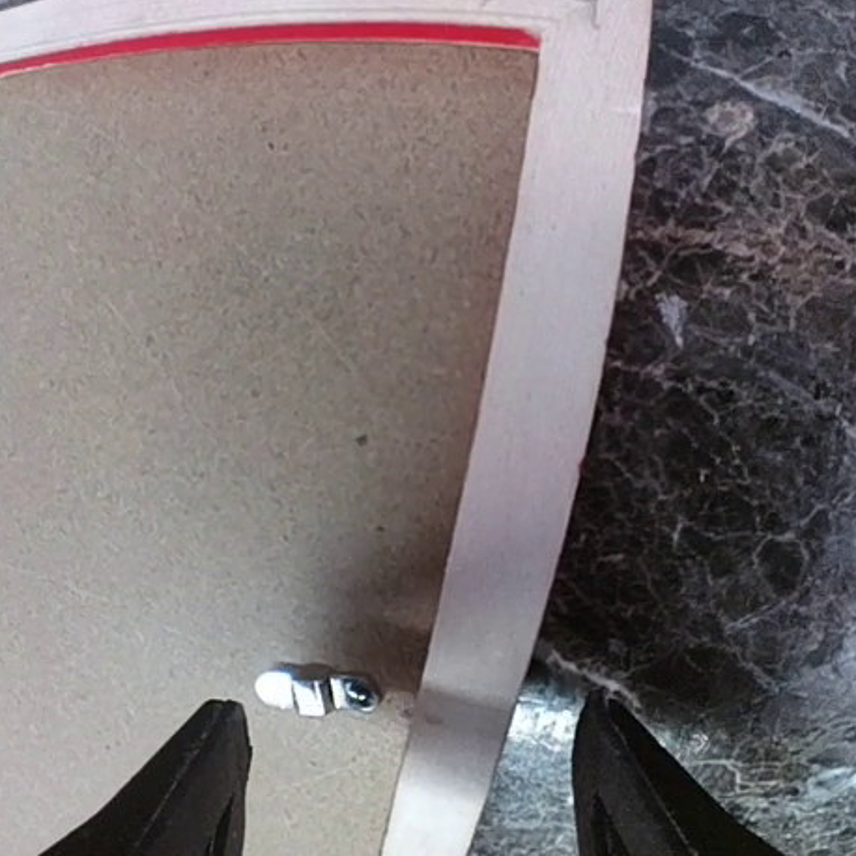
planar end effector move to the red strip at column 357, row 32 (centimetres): 1 to the left and 10 up
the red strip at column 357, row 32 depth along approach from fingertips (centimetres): 5
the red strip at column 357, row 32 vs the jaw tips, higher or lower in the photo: higher
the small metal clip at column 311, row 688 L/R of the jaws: left
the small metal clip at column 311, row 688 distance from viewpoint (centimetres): 11
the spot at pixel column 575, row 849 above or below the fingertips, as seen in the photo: below
